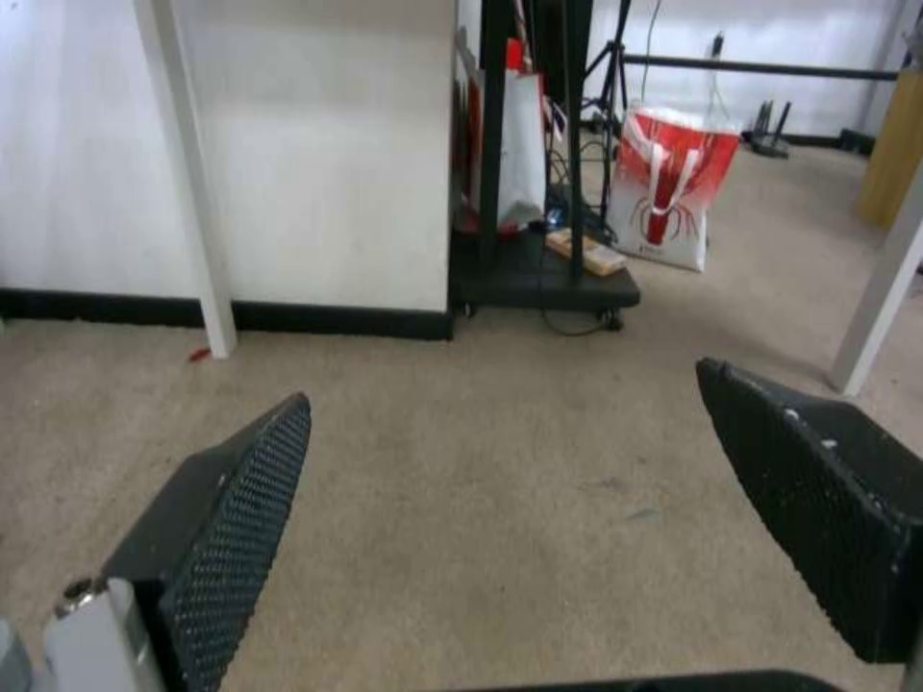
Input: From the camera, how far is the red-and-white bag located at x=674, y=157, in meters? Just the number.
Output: 1.20
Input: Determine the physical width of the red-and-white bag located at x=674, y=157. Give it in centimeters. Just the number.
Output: 25
